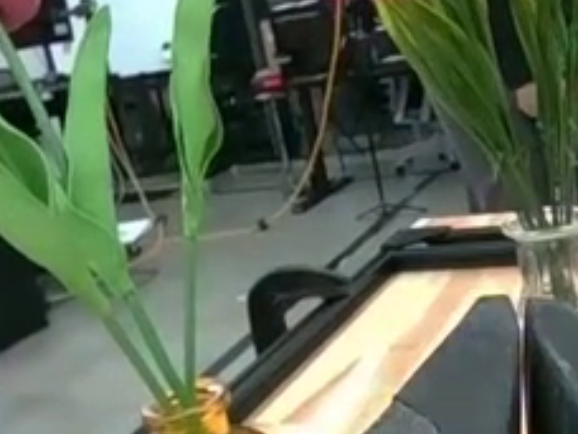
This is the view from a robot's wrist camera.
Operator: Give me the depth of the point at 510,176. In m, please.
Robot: The depth of the point at 510,176 is 0.415 m.
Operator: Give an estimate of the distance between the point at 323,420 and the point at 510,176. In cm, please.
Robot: From the point at 323,420 to the point at 510,176 it is 23.7 cm.
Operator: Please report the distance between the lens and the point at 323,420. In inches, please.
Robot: Relative to the camera, the point at 323,420 sits at a depth of 22.3 in.
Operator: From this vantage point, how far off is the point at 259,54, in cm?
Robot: The point at 259,54 lies at roughly 491.0 cm from the camera.
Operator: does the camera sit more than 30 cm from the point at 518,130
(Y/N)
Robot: Y
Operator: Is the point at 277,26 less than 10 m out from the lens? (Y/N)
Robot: Y
